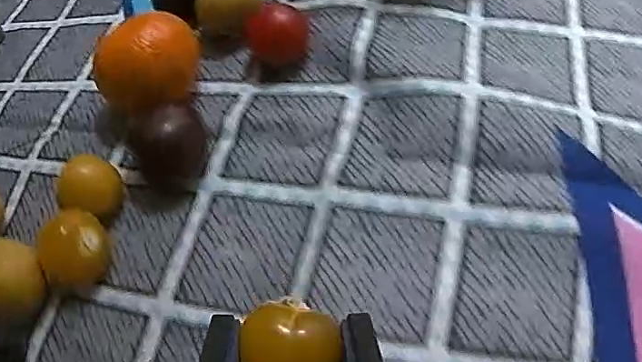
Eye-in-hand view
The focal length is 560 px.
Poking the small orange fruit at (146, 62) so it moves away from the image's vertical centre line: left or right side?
right

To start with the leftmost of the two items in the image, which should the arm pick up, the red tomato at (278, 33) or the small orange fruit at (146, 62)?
the small orange fruit

